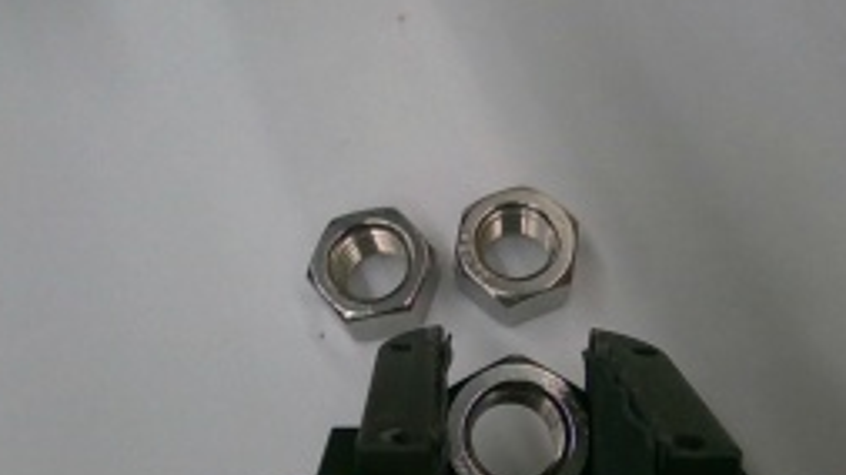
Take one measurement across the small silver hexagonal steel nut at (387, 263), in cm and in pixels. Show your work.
Actual size ~ 2.0 cm
Opposite edges: (331, 308), (422, 235)
Size in the image = sqrt((422 - 331)**2 + (308 - 235)**2) = 117 px
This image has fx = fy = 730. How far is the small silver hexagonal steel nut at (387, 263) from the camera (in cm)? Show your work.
Distance from the camera = focal length * actual size / size in the image = 730 * 2.0 / 117 = 12.5 cm
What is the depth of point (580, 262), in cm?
13.7
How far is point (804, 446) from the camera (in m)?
0.124
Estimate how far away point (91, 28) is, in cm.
16.1
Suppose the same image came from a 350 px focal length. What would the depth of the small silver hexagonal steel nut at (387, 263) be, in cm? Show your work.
Distance from the camera = focal length * actual size / size in the image = 350 * 2.0 / 117 = 6.0 cm
